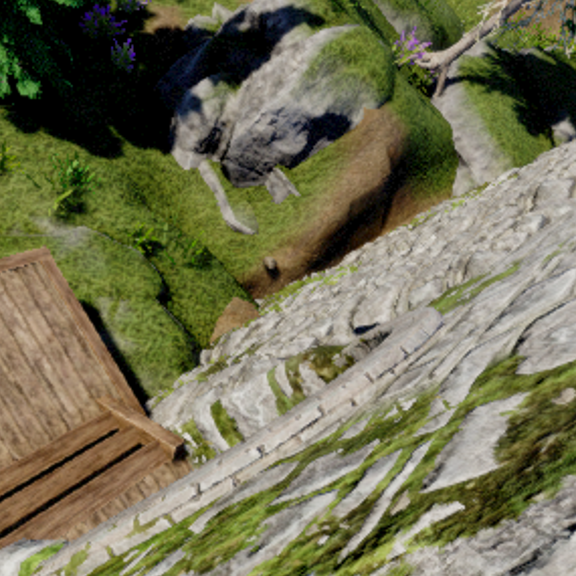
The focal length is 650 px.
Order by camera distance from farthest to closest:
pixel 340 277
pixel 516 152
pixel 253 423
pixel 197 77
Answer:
pixel 516 152 > pixel 197 77 > pixel 340 277 > pixel 253 423

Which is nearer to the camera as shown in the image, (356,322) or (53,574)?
(53,574)

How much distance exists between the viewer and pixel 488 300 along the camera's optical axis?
4080 millimetres

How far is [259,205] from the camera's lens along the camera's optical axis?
36.8 feet

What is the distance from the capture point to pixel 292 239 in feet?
36.3

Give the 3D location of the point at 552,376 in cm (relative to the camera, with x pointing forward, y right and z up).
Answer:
(176, 72, -25)

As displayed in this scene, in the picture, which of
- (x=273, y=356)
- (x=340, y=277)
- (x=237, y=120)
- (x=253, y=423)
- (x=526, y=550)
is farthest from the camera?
(x=237, y=120)

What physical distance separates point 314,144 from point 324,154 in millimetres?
241

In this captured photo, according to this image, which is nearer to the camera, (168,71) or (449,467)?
(449,467)

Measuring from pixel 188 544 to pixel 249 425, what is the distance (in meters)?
4.06

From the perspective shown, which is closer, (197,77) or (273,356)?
(273,356)

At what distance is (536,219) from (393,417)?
19.3 ft

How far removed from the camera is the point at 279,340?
781cm

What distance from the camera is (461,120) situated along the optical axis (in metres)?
13.0

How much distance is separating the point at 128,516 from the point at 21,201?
7.75 metres

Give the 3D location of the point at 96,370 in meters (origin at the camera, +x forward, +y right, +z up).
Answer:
(7.26, -2.19, -0.96)

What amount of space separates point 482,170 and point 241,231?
4862 mm

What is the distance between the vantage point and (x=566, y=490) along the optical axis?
1089mm

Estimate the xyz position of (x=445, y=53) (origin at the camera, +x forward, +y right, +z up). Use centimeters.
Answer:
(1355, 316, 467)

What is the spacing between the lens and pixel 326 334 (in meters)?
7.57

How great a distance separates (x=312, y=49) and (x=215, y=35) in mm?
2796

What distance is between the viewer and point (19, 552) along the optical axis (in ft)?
10.8

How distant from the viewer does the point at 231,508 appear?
8.01ft
